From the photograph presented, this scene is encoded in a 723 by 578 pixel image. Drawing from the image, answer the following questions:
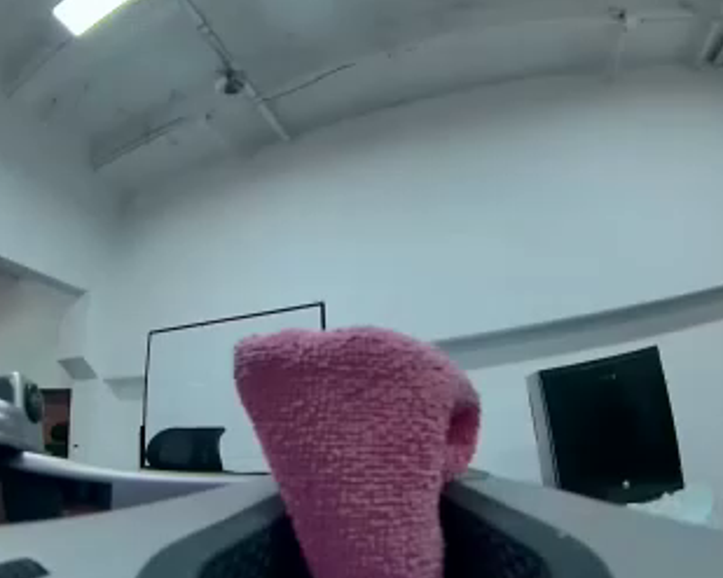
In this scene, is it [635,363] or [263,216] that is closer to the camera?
[635,363]

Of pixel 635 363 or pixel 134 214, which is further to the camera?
pixel 134 214

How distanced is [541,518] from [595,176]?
2.082m

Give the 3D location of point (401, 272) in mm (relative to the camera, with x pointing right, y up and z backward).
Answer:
(202, 84, -1776)

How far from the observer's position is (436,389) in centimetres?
7.8

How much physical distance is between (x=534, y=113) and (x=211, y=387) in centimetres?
238.2

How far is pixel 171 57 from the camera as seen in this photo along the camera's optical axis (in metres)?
1.861

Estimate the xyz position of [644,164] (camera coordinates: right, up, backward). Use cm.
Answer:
(155.2, 68.8, -155.7)

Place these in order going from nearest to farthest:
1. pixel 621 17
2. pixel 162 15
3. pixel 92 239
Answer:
pixel 621 17, pixel 162 15, pixel 92 239

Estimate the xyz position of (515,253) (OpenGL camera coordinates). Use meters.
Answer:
(0.755, 0.173, -1.630)

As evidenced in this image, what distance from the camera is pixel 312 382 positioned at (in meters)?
0.073

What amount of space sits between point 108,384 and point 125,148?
1.745 m

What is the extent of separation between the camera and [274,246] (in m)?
2.061

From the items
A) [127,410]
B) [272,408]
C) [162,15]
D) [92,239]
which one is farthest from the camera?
[92,239]

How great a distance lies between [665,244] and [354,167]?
1.771 meters

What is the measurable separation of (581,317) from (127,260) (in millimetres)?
3017

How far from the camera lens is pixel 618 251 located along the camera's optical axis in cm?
148.1

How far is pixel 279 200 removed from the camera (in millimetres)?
2164

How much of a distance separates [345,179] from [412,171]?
411mm

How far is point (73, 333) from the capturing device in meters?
2.260

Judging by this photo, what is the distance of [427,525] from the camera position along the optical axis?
6.9cm

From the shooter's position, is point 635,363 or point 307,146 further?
point 307,146

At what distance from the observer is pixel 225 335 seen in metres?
1.780
